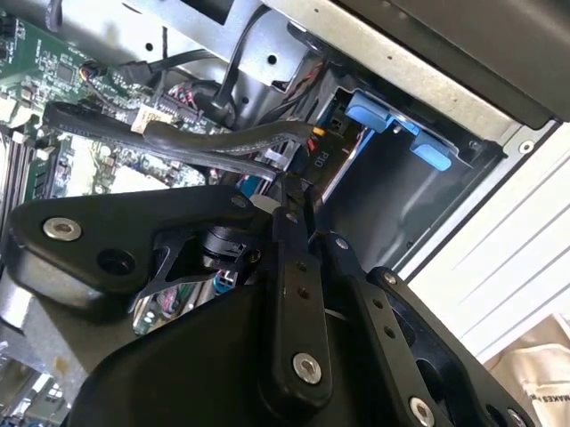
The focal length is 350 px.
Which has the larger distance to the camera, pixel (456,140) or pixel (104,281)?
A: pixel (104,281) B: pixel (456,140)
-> B: pixel (456,140)
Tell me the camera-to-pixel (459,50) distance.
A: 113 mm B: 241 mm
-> A: 113 mm
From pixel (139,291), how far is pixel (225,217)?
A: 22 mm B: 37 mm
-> B: 37 mm
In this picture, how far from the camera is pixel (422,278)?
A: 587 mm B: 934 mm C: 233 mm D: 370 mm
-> D: 370 mm
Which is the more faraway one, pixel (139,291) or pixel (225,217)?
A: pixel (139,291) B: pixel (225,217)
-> B: pixel (225,217)
